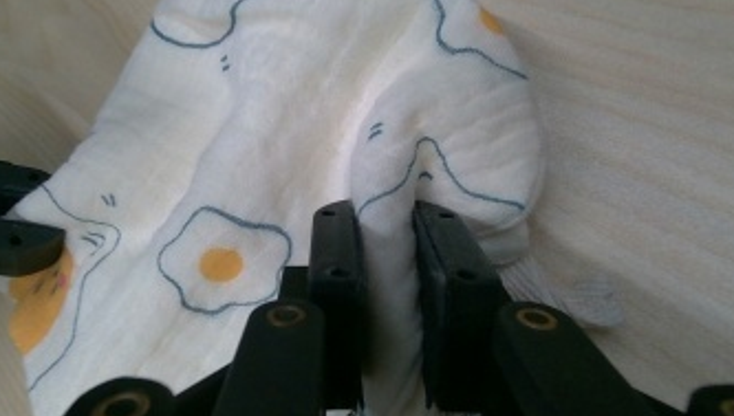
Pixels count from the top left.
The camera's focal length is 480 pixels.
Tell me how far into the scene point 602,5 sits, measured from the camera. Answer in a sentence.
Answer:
From the viewpoint of this photo, point 602,5 is 116 millimetres away.
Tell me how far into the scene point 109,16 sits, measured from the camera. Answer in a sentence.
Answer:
From the viewpoint of this photo, point 109,16 is 177 millimetres away.
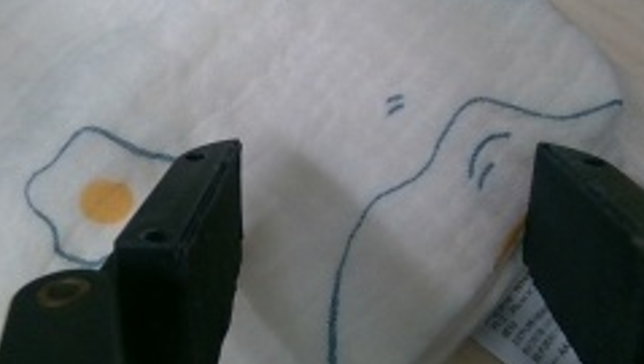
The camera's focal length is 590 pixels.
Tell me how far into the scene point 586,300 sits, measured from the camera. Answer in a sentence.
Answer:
From the viewpoint of this photo, point 586,300 is 76 millimetres away.
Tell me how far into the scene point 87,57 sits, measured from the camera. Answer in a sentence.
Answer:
From the viewpoint of this photo, point 87,57 is 119 millimetres away.
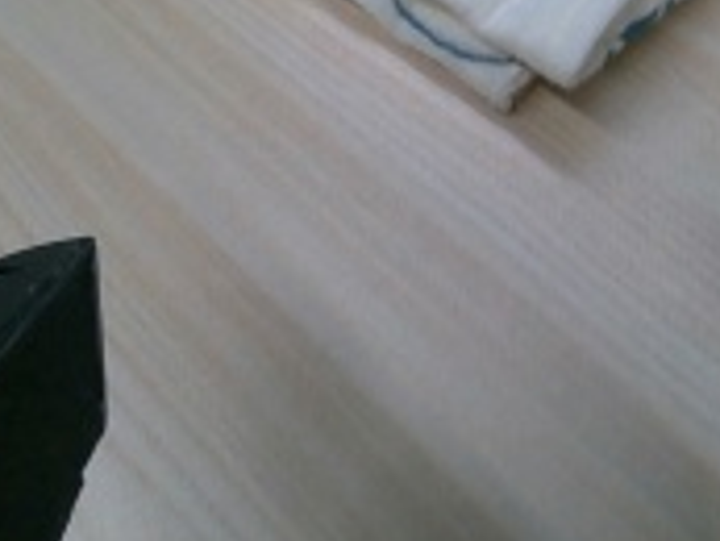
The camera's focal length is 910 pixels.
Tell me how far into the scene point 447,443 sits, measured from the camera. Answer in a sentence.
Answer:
From the viewpoint of this photo, point 447,443 is 134 millimetres away.
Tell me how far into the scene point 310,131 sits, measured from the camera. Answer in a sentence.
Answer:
From the viewpoint of this photo, point 310,131 is 161 millimetres away.
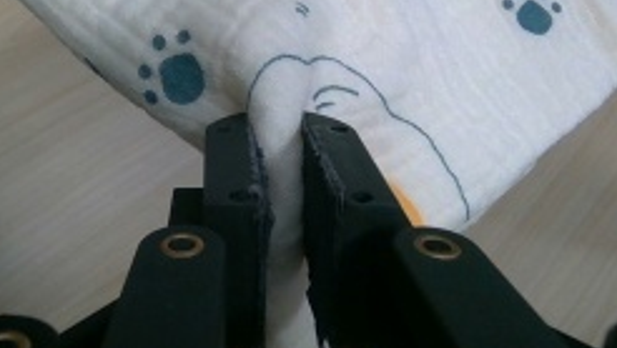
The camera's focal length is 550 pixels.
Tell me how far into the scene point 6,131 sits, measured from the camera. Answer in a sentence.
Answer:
From the viewpoint of this photo, point 6,131 is 280 millimetres away.
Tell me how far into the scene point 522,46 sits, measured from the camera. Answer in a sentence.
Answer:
From the viewpoint of this photo, point 522,46 is 148 millimetres away.
